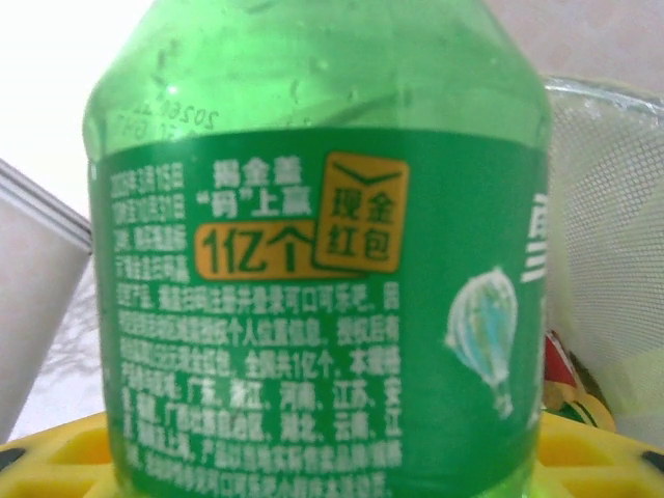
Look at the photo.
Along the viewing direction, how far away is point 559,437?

Approx. 69 mm

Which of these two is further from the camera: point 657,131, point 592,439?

Point 657,131

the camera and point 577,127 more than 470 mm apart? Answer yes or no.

No

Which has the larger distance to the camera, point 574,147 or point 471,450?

Point 574,147

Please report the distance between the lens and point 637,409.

Approx. 281 mm

